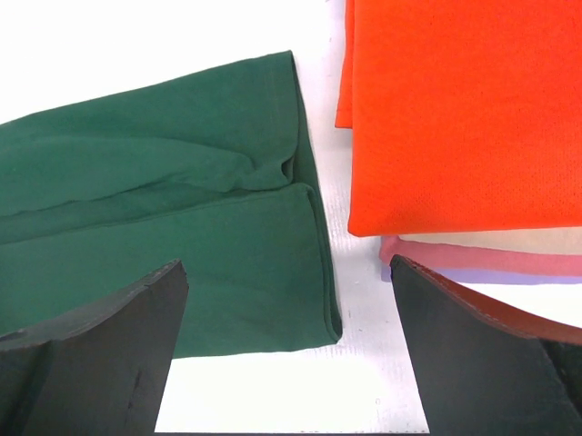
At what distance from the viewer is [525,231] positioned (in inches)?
7.76

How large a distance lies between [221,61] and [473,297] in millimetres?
301

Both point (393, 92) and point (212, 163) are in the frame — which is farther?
point (212, 163)

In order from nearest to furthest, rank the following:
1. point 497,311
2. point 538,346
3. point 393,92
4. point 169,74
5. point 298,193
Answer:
point 538,346 → point 497,311 → point 393,92 → point 298,193 → point 169,74

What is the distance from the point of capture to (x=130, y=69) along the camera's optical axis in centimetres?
34.3

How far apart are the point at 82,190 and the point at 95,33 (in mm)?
169

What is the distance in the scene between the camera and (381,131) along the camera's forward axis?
0.592 ft

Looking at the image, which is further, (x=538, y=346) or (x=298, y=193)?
(x=298, y=193)

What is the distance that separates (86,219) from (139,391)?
0.270 m

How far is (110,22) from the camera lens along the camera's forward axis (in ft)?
1.165

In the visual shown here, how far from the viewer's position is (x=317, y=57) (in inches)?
11.65

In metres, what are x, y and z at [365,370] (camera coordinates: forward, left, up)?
(0.273, -0.056, -0.114)

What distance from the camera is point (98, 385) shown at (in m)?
0.082

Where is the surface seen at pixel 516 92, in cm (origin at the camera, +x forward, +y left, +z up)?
(16.6, -10.5, 6.1)

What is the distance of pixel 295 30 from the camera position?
0.305 meters

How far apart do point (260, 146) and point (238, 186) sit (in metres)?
0.038

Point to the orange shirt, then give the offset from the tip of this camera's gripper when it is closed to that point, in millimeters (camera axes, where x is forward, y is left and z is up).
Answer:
(463, 118), offset (21, -84, 68)

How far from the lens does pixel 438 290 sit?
0.339 feet
